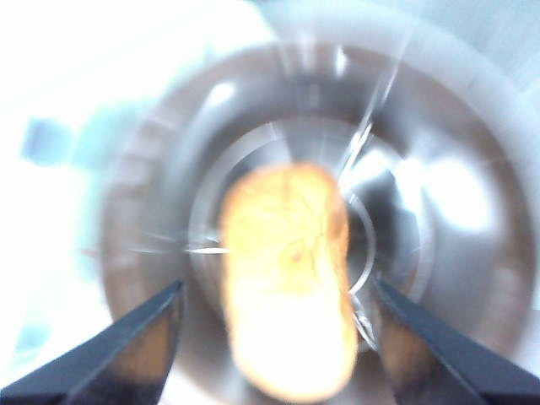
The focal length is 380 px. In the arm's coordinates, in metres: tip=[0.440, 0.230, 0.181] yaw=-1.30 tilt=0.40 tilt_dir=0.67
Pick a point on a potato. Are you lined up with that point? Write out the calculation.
Potato: at (288, 279)
Spot straight below the gripper: (283, 285)
Gap right in the image ≈ 0.001 m
Gap up in the image ≈ 0.002 m
Image right, in the arm's axes = (cos(yaw), sin(yaw)) = (cos(-1.30), sin(-1.30)) = (0.267, -0.964)
Image up, in the arm's axes = (-sin(yaw), cos(yaw)) = (0.964, 0.267)
Move = gap right * image right + gap up * image up = 0.001 * (0.267, -0.964) + 0.002 * (0.964, 0.267) = (0.002, 0.000) m
New position = tip + move = (0.440, 0.230) + (0.002, 0.000) = (0.442, 0.230) m
Length of the move = sqrt(0.002^2 + 0.000^2) = 0.002 m
Lined up (within 0.02 m)? 0.002 < 0.02, so yes
